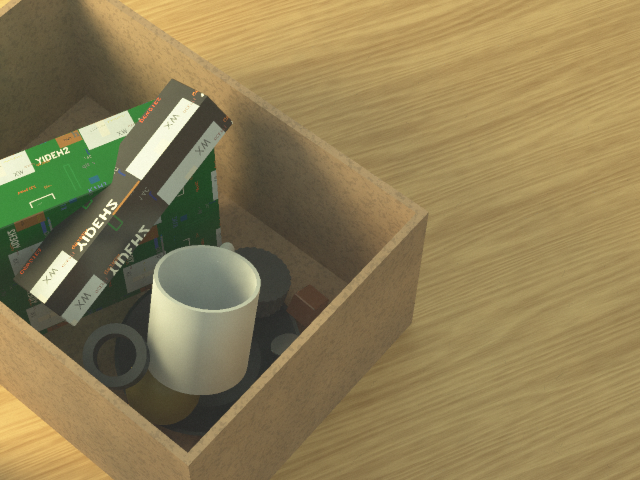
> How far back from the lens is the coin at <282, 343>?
44.3in
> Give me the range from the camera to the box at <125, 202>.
39.9in
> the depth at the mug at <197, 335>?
39.4in
